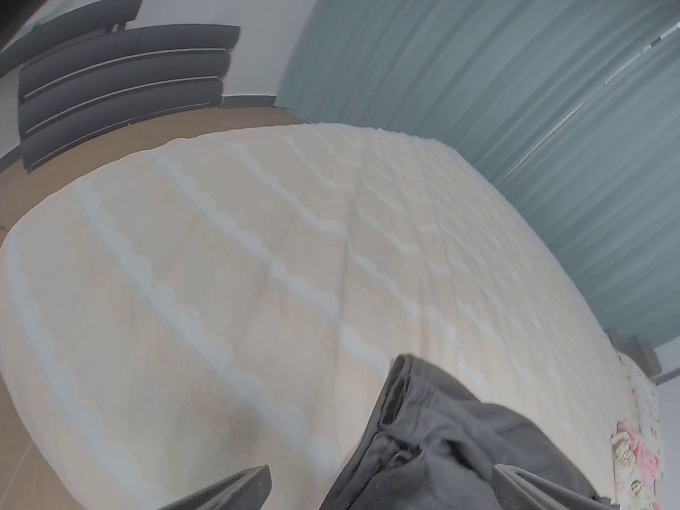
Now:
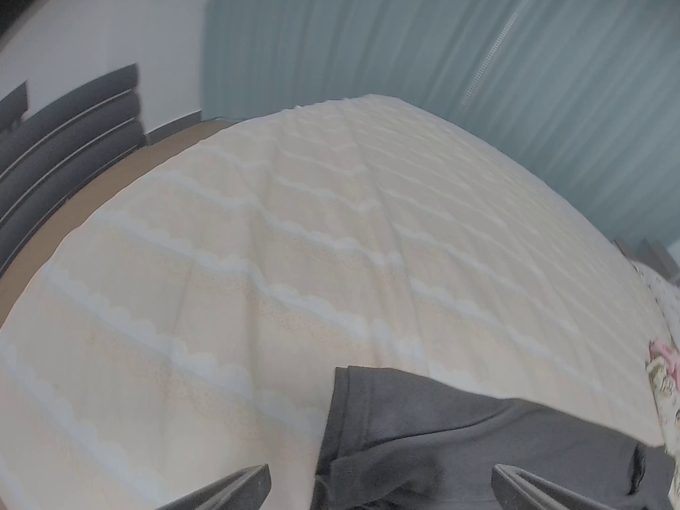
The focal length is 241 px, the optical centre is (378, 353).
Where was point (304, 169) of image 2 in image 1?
[384, 182]
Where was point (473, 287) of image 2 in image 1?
[492, 316]
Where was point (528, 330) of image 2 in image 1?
[525, 363]
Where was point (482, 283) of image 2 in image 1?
[498, 317]
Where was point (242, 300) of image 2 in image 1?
[335, 255]
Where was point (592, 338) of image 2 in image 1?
[571, 392]
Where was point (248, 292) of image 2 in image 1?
[340, 252]
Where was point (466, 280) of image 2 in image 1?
[488, 310]
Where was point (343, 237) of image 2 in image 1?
[409, 245]
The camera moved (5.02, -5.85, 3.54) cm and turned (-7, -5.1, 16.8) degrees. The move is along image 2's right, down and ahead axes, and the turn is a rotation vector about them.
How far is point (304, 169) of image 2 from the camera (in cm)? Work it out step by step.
In image 1: (384, 182)
Lens distortion: too large to triangulate
Estimated depth ~ 25.6 cm
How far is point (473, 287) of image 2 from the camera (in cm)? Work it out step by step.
In image 1: (492, 316)
Lens distortion: too large to triangulate
Estimated depth ~ 24.2 cm
